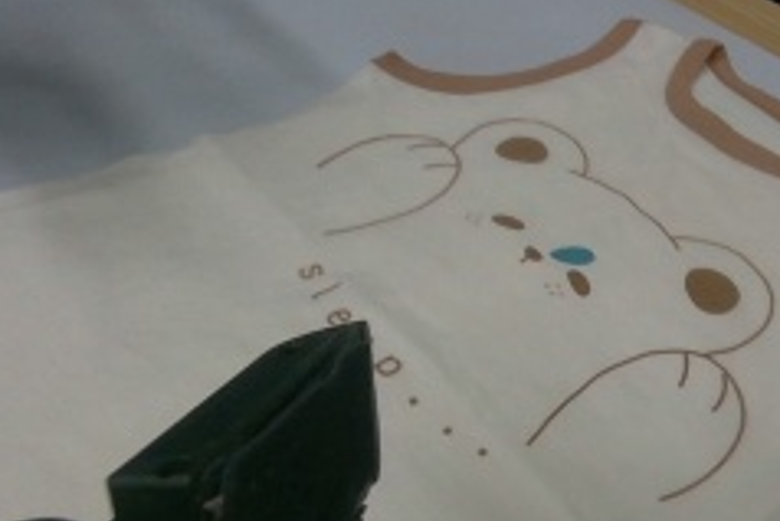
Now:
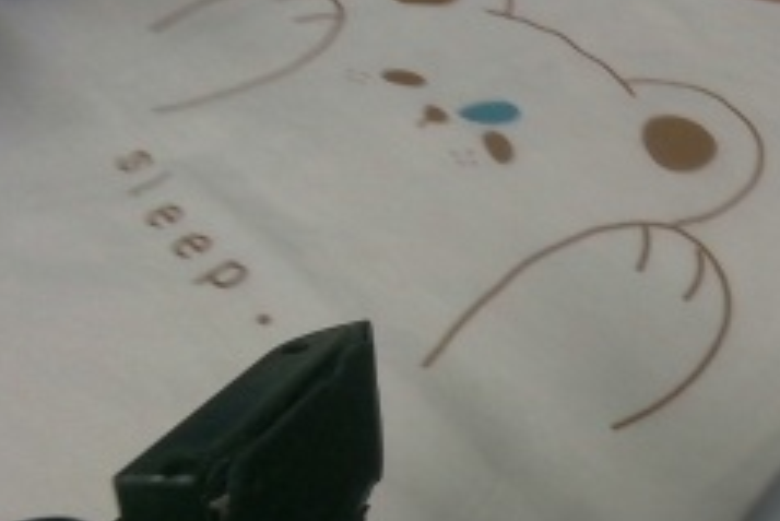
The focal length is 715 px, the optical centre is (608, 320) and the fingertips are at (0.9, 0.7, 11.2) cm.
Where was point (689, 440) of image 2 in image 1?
[713, 512]
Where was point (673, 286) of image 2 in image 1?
[704, 400]
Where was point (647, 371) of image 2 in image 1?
[684, 461]
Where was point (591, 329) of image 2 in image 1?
[645, 427]
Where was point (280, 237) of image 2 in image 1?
[423, 340]
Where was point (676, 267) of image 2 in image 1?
[707, 386]
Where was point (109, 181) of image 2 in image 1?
[296, 287]
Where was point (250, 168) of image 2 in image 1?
[398, 285]
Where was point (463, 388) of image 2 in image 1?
[556, 462]
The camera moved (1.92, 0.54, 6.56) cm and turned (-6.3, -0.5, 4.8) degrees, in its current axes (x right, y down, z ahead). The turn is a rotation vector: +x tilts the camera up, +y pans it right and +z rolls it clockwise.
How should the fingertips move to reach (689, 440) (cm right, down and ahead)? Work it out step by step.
In image 1: (713, 512)
Lens distortion: small
Without the rotation = (713, 512) rotated by (6.3, 0.5, -4.8) degrees = (729, 421)
Shift in x = 729 - 689 = 40 px
Pixels from centre = 729 - 608 = 121 px
Depth = (focal length · move right - pixels from centre · move ahead) / shift = (715 · 1.92 - 121 · 6.56) / 40 = (1372.8 - 793.76) / 40 = 579.04 / 40 = 14.5 cm
Right of the camera = (x - centre x) · depth / focal length = (689 - 608) · 14.5 / 715 = 1.6 cm
Down from the camera = (y - centre y) · depth / focal length = (440 - 320) · 14.5 / 715 = 2.4 cm
Offset = (right, down, depth) - fingertips = (1.6, 2.4, 14.5) - (0.9, 0.7, 11.2) = (0.7, 1.7, 3.3) cm
Between the fingers? no
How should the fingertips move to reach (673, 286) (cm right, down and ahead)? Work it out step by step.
In image 1: (704, 400)
Lens distortion: small
Without the rotation = (704, 400) rotated by (6.3, 0.5, -4.8) degrees = (713, 313)
Shift in x = 713 - 673 = 40 px
Pixels from centre = 713 - 608 = 105 px
Depth = (focal length · move right - pixels from centre · move ahead) / shift = (715 · 1.92 - 105 · 6.56) / 40 = (1372.8 - 688.8) / 40 = 684 / 40 = 17.1 cm
Right of the camera = (x - centre x) · depth / focal length = (673 - 608) · 17.1 / 715 = 1.6 cm
Down from the camera = (y - centre y) · depth / focal length = (286 - 320) · 17.1 / 715 = -0.8 cm
Offset = (right, down, depth) - fingertips = (1.6, -0.8, 17.1) - (0.9, 0.7, 11.2) = (0.7, -1.5, 5.9) cm
Between the fingers? no
